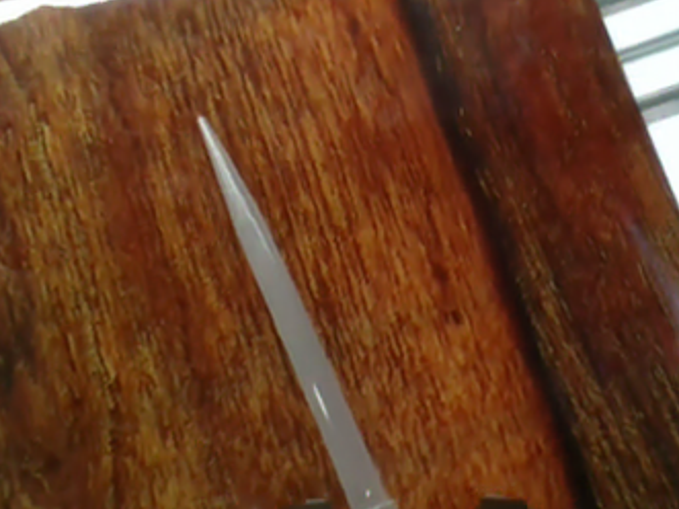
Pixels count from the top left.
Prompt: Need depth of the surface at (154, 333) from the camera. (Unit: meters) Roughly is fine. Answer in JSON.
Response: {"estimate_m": 0.29}

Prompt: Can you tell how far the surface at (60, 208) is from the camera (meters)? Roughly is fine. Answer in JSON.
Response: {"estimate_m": 0.30}

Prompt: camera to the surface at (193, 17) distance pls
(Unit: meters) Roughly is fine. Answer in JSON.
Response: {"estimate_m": 0.31}

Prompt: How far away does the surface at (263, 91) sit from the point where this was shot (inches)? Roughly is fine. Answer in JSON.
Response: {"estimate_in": 12}

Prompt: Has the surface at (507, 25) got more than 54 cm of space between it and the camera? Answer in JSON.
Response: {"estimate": false}

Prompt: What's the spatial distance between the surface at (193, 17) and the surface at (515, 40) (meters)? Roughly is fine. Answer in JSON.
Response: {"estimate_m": 0.11}

